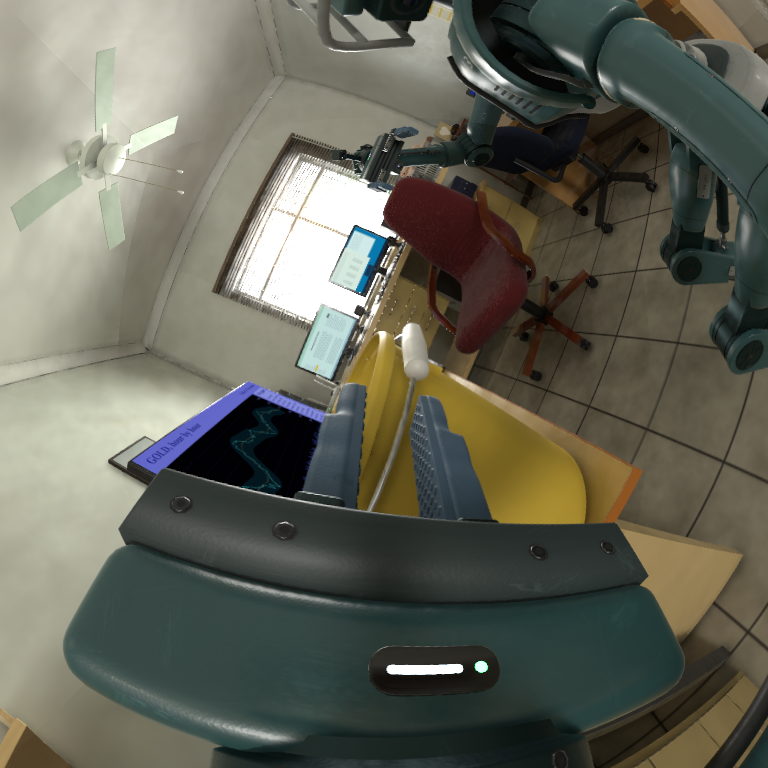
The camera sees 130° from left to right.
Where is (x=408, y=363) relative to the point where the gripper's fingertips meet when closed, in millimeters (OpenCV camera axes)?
(15, -26, 89)

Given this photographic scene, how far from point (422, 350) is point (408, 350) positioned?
0.01 meters

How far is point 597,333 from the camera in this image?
1351 millimetres

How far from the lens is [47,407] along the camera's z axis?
1056 mm

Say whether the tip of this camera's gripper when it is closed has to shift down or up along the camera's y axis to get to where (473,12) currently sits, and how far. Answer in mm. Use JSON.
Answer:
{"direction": "up", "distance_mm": 373}

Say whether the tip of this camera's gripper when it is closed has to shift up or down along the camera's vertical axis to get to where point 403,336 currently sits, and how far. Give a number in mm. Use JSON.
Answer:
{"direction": "up", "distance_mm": 52}

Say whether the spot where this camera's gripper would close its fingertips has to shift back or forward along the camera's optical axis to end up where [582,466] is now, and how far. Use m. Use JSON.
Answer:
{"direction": "forward", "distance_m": 0.180}

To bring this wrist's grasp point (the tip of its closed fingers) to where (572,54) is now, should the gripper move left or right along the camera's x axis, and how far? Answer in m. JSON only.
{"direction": "right", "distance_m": 0.130}

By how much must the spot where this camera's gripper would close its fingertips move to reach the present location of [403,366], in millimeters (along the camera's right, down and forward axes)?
(14, -25, 122)

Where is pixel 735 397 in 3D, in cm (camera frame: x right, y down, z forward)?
(102.0, 3.9, 60.5)

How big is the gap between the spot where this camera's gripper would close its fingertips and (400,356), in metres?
0.14

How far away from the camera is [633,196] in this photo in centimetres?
126.4

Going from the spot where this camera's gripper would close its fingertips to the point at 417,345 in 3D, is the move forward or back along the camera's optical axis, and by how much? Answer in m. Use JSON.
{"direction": "forward", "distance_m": 0.108}

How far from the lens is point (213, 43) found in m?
1.19

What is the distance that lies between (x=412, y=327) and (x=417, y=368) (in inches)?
2.81

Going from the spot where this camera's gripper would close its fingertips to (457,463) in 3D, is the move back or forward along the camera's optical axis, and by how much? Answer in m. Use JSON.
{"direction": "back", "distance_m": 0.047}

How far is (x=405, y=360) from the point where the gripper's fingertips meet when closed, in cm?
10.2

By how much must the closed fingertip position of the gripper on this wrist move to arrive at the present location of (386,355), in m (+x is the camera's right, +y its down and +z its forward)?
(0.000, -0.033, 0.108)

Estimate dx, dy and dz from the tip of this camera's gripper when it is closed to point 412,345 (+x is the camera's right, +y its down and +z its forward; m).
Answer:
(0.020, -0.041, 0.109)
